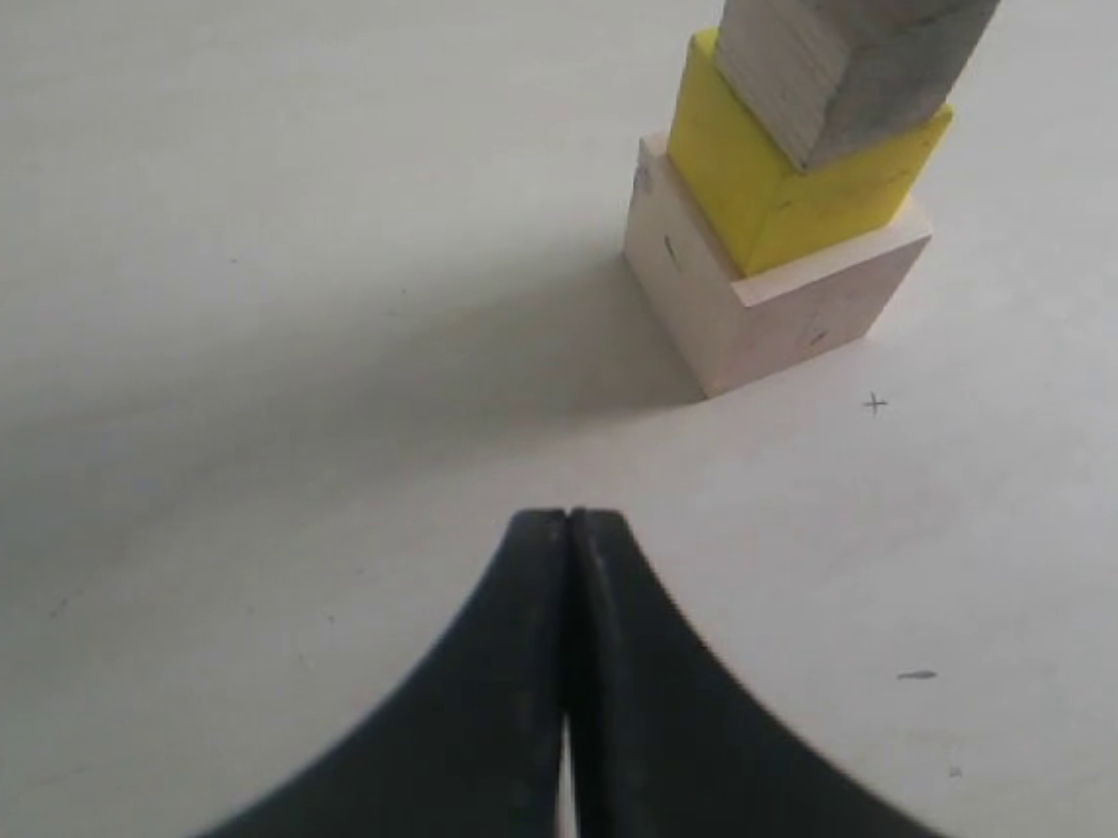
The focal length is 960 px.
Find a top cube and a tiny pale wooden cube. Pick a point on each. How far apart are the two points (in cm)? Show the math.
Top cube: pixel (841, 51), depth: about 24.1 cm
Tiny pale wooden cube: pixel (737, 329), depth: about 34.1 cm
Offset across the image: about 7.0 cm
Depth offset = 34.1 - 24.1 = 10.0 cm
Total distance = sqrt(offset across the image^2 + depth offset^2) = sqrt(7.0^2 + 10.0^2) = 12.2 cm
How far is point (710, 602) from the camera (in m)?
0.355
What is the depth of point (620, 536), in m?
0.106
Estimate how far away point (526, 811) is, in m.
0.061
